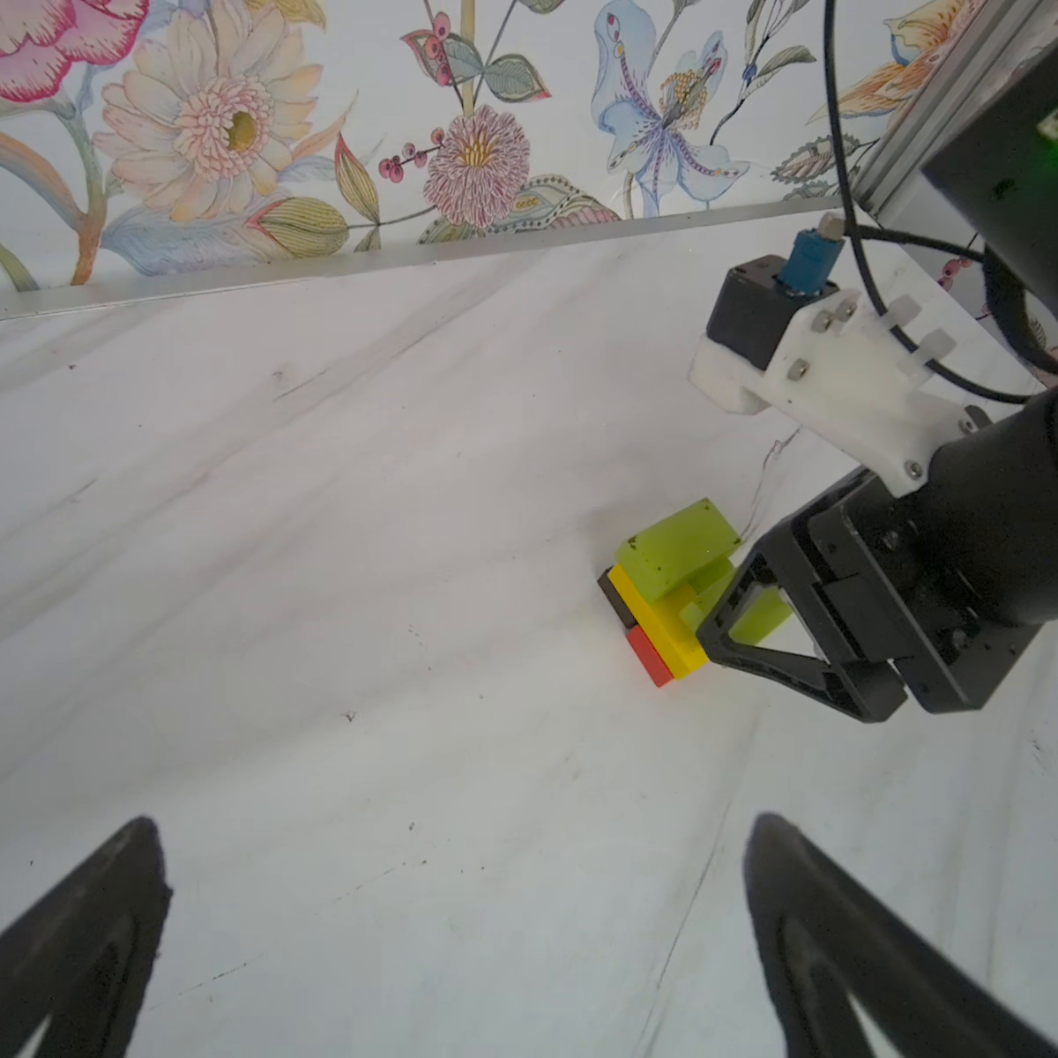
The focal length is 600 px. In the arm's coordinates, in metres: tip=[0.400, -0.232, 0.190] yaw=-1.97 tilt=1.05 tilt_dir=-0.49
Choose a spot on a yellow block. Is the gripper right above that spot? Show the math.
Yellow block: pixel (674, 641)
Going straight down, the gripper lands at: (382, 904)
Gap right in the image: about 0.134 m
Gap up in the image: about 0.101 m
Image right, in the arm's axes = (cos(yaw), sin(yaw)) = (cos(-1.97), sin(-1.97)) = (-0.389, -0.921)
Image up, in the arm's axes = (-sin(yaw), cos(yaw)) = (0.921, -0.389)
Move = gap right * image right + gap up * image up = 0.134 * (-0.389, -0.921) + 0.101 * (0.921, -0.389) = (0.041, -0.163) m
Target = tip + move = (0.400, -0.232) + (0.041, -0.163) = (0.441, -0.395) m
Length of the move = sqrt(0.041^2 + (-0.163)^2) = 0.168 m
Lined up (within 0.02 m)? 0.168 >= 0.02, so no
